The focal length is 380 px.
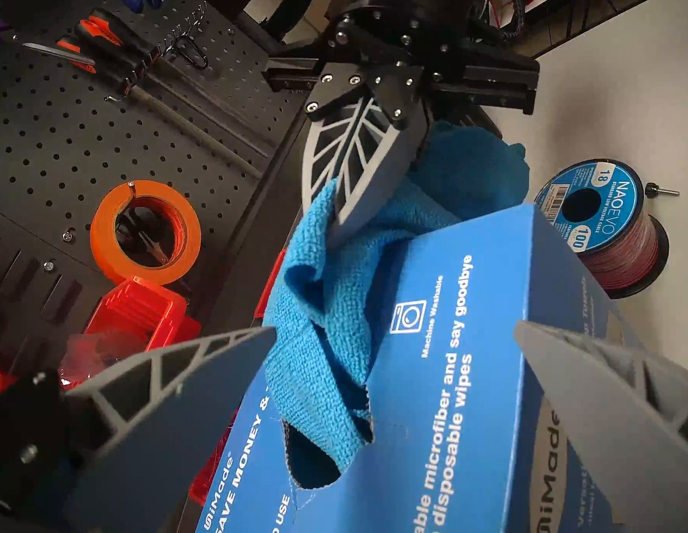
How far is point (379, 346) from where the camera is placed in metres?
0.161

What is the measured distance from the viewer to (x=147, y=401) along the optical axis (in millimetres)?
81

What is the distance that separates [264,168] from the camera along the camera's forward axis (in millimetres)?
581

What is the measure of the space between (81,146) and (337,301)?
0.441 meters

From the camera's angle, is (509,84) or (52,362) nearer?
(509,84)

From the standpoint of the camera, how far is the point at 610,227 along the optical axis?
0.253m

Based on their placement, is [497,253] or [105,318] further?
[105,318]

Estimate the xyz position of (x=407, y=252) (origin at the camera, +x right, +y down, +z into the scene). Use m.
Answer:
(0.029, -0.006, 0.175)

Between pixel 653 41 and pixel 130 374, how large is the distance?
62.7cm

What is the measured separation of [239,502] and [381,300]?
12.3cm

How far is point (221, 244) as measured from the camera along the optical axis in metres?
0.520

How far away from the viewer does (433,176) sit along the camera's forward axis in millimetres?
196

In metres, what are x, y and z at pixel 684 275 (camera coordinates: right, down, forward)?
(0.285, 0.013, 0.262)

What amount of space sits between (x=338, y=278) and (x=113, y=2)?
1.938 ft

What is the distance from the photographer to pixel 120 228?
0.429 metres

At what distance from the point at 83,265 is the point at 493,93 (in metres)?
0.448

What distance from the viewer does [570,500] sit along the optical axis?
0.110 meters

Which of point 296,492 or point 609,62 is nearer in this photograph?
point 296,492

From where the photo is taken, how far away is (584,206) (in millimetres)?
279

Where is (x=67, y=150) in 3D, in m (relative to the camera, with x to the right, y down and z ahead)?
(-0.329, -0.131, 0.418)

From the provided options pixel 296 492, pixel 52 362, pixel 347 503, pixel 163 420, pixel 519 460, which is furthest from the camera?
pixel 52 362

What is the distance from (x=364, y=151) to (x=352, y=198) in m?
0.022

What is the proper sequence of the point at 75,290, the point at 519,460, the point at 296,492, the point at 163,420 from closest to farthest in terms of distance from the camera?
the point at 163,420 < the point at 519,460 < the point at 296,492 < the point at 75,290
